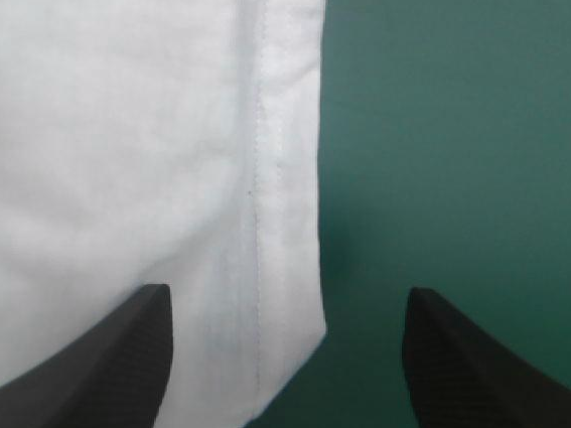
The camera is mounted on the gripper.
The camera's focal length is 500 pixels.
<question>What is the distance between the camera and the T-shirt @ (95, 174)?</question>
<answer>11.9 centimetres</answer>
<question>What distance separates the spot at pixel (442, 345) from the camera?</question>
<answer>9.9 centimetres</answer>
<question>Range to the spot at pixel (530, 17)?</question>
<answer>14.9 centimetres</answer>
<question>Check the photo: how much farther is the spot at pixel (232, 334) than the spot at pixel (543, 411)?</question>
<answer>7.1 centimetres</answer>
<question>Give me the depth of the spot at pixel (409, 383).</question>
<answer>11.9 centimetres</answer>
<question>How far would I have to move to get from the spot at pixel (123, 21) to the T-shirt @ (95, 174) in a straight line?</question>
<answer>3.7 centimetres</answer>
